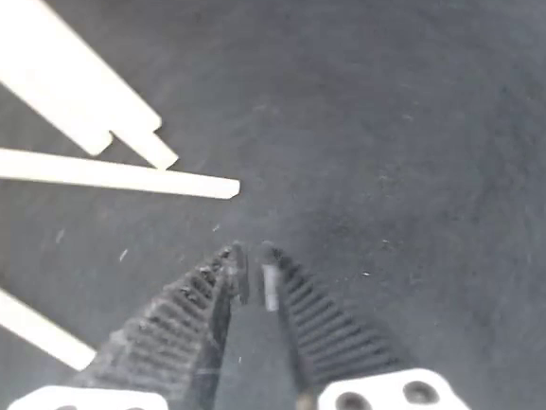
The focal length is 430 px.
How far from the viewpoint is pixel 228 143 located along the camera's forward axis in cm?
16.3

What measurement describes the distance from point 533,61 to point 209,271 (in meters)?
0.154

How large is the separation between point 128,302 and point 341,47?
12.6 centimetres

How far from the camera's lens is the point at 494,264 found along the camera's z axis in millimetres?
184

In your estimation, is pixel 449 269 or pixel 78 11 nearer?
pixel 78 11

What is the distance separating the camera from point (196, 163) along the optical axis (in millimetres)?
162

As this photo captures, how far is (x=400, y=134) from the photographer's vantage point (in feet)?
0.560

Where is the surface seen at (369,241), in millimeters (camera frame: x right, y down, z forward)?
(40, 15, 176)

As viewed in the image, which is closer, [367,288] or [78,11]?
[78,11]

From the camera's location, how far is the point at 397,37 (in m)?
0.164

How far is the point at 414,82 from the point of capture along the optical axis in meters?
0.168

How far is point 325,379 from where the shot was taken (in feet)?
0.272

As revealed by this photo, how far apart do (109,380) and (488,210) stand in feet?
0.521

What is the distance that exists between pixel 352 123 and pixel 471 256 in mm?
77

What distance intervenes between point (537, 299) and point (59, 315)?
0.651 ft

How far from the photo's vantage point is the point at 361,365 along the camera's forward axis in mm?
86

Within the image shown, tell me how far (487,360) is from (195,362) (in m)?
0.156

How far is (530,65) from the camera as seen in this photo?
0.566 ft

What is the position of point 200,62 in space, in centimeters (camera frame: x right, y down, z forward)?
(-2.7, -5.2, 15.7)

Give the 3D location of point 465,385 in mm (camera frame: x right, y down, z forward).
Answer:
(85, 80, 192)
